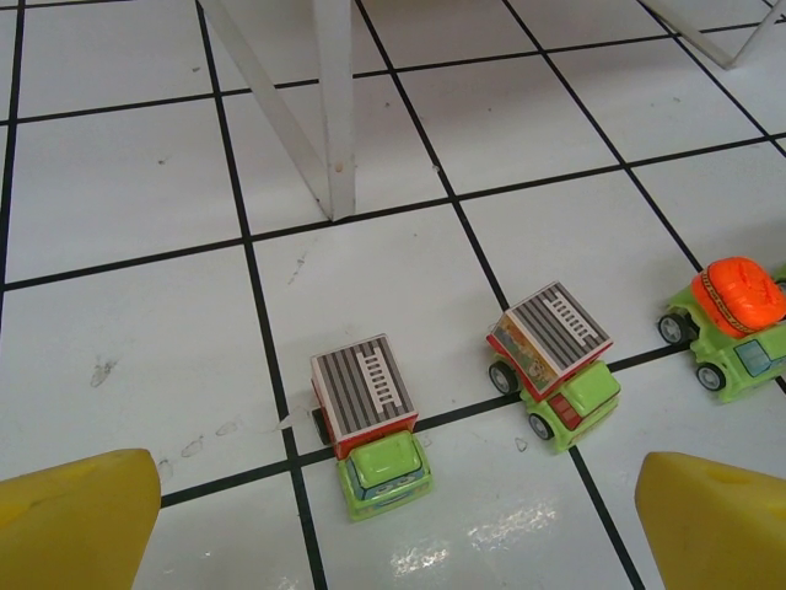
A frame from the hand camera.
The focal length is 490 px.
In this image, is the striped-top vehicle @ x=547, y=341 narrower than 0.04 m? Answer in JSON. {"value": false}
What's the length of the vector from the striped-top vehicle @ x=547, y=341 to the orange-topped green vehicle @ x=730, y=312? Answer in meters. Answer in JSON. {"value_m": 0.078}
